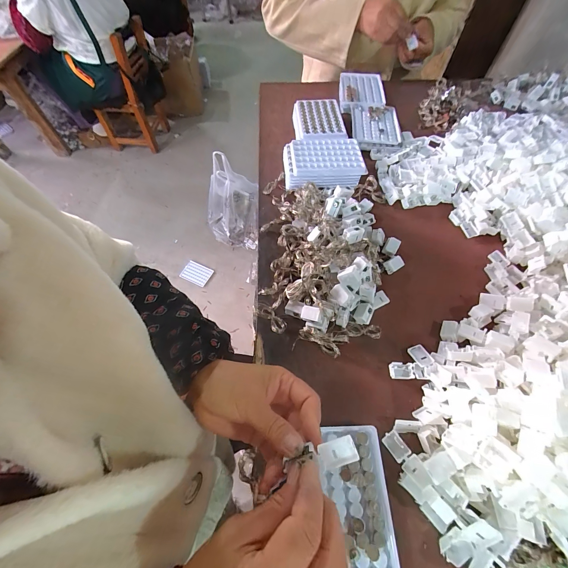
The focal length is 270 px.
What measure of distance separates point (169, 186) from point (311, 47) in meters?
1.062

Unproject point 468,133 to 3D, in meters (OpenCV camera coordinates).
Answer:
(0.366, -0.298, 0.543)

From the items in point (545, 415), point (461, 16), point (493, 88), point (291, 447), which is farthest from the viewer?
point (461, 16)

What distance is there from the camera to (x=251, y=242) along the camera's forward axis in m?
1.281

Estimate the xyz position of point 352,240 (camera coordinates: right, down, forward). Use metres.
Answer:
(0.091, -0.058, 0.365)

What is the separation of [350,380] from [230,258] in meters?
1.025

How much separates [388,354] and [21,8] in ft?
6.286

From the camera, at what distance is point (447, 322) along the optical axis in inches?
14.21

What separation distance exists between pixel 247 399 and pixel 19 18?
6.246 ft

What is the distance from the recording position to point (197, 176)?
1552 millimetres

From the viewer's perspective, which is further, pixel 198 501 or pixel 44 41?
pixel 44 41

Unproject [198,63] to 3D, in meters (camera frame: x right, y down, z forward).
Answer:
(-0.614, -1.587, 1.974)

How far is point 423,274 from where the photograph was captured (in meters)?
0.412

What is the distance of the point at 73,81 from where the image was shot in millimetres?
1369

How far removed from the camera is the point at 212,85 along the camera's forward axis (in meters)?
2.015

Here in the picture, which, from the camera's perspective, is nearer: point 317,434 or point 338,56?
point 317,434

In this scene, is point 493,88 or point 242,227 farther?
point 242,227

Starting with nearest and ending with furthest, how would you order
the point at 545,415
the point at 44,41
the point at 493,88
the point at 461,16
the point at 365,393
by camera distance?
the point at 545,415 → the point at 365,393 → the point at 493,88 → the point at 461,16 → the point at 44,41

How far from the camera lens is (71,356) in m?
0.179

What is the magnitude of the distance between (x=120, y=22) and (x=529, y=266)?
182.5cm

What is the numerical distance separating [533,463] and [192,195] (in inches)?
60.80

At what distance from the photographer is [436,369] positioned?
1.083 feet

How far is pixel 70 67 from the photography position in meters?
1.311
